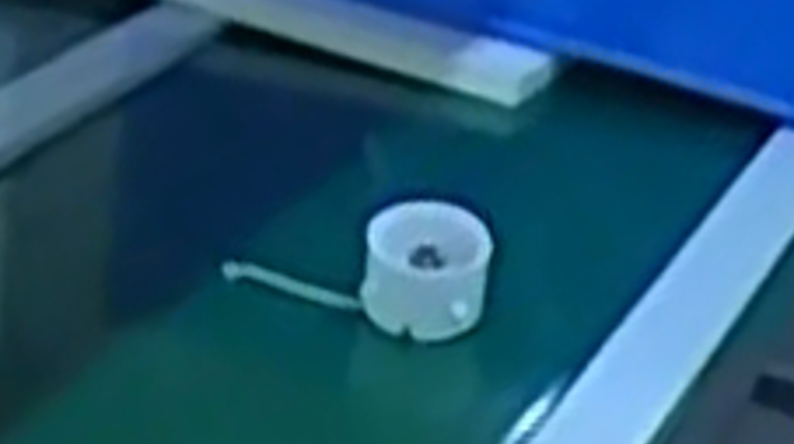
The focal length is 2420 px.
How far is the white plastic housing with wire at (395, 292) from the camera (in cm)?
102.8
